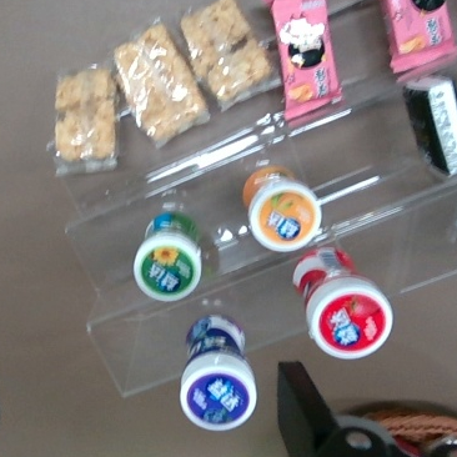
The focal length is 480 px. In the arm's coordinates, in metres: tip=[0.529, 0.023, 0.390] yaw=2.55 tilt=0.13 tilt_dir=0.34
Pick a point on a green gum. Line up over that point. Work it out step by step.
Green gum: at (166, 257)
Spot straight below the gripper: (190, 169)
Offset right in the picture: about -0.013 m
Offset up in the picture: about -0.044 m
Picture right, in the arm's axes = (cos(yaw), sin(yaw)) = (cos(2.55), sin(2.55)) = (-0.830, 0.558)
Picture up, in the arm's axes = (-sin(yaw), cos(yaw)) = (-0.558, -0.830)
Move = offset right * picture right + offset up * picture up = -0.013 * (-0.830, 0.558) + (-0.044) * (-0.558, -0.830) = (0.035, 0.029) m
Goal = tip + move = (0.529, 0.023) + (0.035, 0.029) = (0.564, 0.052) m
Distance to move = sqrt(0.035^2 + 0.029^2) = 0.045 m
Already lined up (within 0.02 m)? 0.045 >= 0.02, so no
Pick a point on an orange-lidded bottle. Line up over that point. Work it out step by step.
Orange-lidded bottle: at (281, 210)
Spot straight below the gripper: (190, 169)
Offset right in the picture: about 0.077 m
Offset up in the picture: about -0.005 m
Picture right, in the arm's axes = (cos(yaw), sin(yaw)) = (cos(2.55), sin(2.55)) = (-0.830, 0.558)
Picture up, in the arm's axes = (-sin(yaw), cos(yaw)) = (-0.558, -0.830)
Move = offset right * picture right + offset up * picture up = 0.077 * (-0.830, 0.558) + (-0.005) * (-0.558, -0.830) = (-0.061, 0.047) m
Goal = tip + move = (0.529, 0.023) + (-0.061, 0.047) = (0.468, 0.070) m
Distance to move = sqrt((-0.061)^2 + 0.047^2) = 0.077 m
Already lined up (within 0.02 m)? 0.077 >= 0.02, so no
